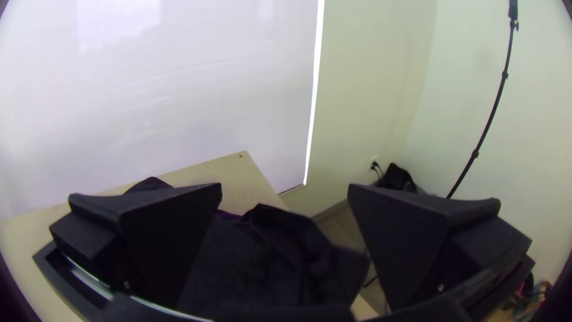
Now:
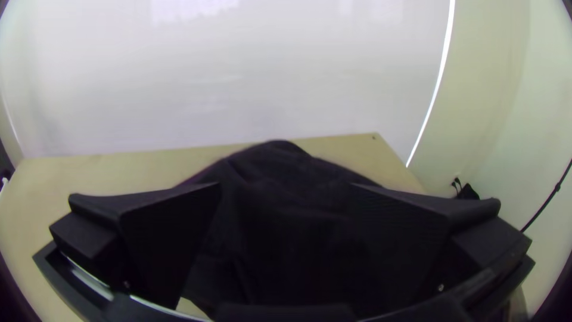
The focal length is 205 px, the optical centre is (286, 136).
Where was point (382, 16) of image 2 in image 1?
[240, 50]
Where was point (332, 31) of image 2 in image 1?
[197, 77]
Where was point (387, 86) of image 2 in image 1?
[259, 106]
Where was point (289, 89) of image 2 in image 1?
[176, 130]
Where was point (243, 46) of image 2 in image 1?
[135, 106]
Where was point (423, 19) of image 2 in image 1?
[285, 39]
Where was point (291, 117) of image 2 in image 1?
[183, 150]
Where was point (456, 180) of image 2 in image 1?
[374, 164]
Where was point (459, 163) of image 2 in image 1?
[372, 148]
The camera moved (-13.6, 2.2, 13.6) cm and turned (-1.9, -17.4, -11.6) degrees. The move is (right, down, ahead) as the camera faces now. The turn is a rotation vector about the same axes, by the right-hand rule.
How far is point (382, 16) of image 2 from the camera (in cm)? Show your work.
Match in image 1: (240, 50)
Lens distortion: too large to triangulate
Estimated depth ≈ 37.1 cm
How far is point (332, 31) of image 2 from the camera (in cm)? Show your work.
Match in image 1: (197, 77)
Lens distortion: too large to triangulate
Estimated depth ≈ 38.3 cm
